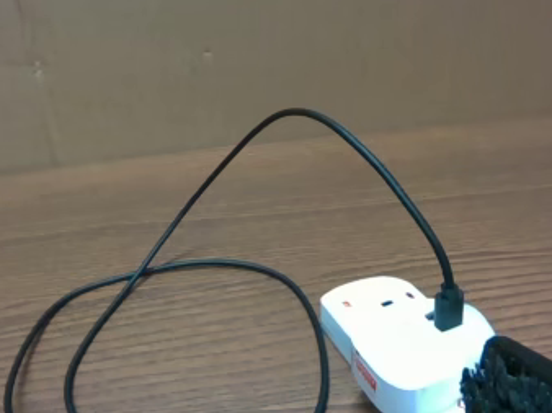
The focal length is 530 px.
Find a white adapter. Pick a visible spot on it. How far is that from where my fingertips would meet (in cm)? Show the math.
Where the fingertips would meet: at (221, 366), depth ≈ 9.5 cm
White adapter: at (407, 356), depth ≈ 27.0 cm
Ahead = object depth - fingertip depth = 27.0 - 9.5 = 17.5 cm
Right of the fingertips ≈ 9.5 cm
Down from the fingertips ≈ 5.9 cm
Straight-line distance = √(ahead² + right² + down²) = √(17.5² + 9.5² + 5.9²) = 20.8 cm
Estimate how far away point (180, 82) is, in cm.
61.8
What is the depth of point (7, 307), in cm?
41.7
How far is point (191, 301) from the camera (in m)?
0.406
